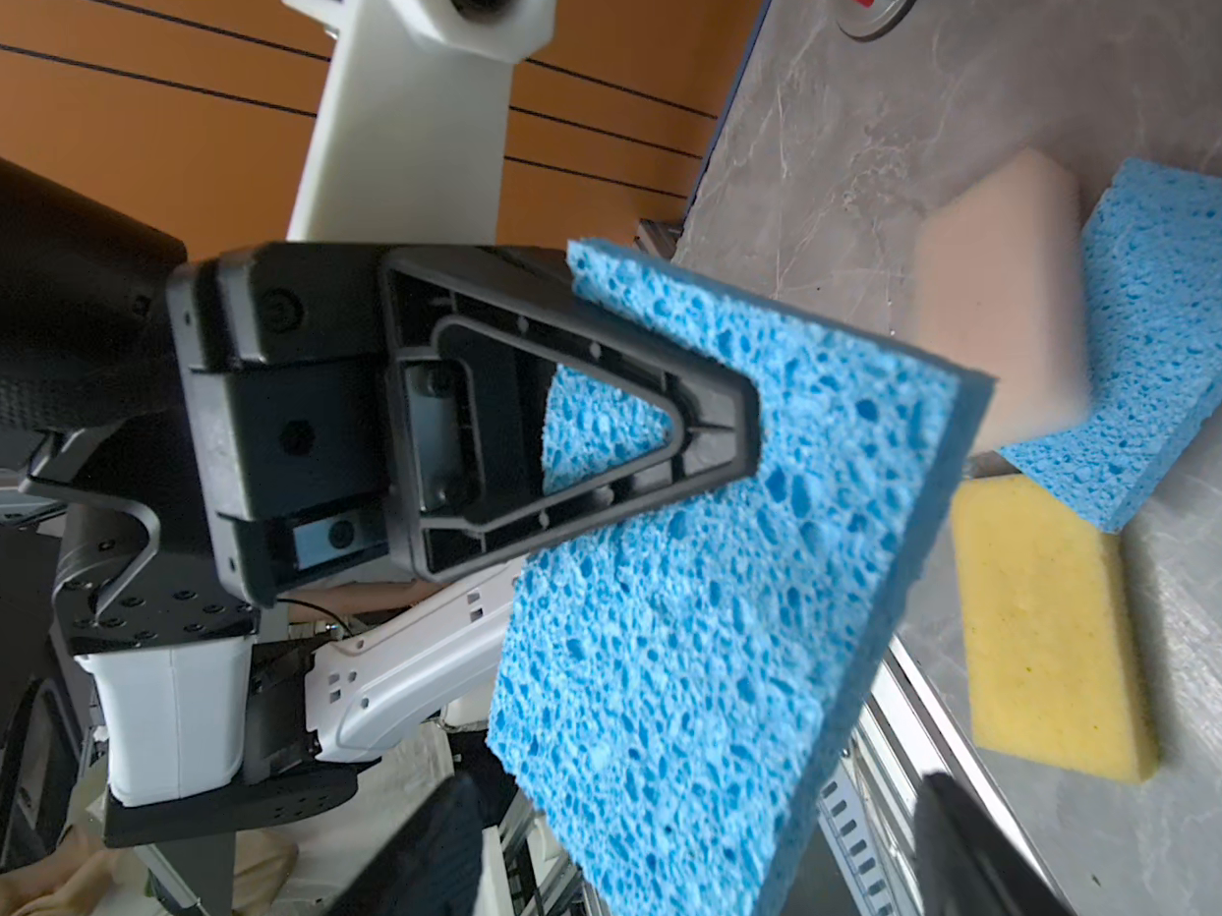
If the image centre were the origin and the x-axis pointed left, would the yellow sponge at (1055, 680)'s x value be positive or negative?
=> negative
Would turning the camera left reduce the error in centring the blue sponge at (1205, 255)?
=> no
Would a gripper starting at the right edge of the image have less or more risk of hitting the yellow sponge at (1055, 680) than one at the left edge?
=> more
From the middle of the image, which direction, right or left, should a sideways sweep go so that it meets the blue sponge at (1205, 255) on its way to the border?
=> right
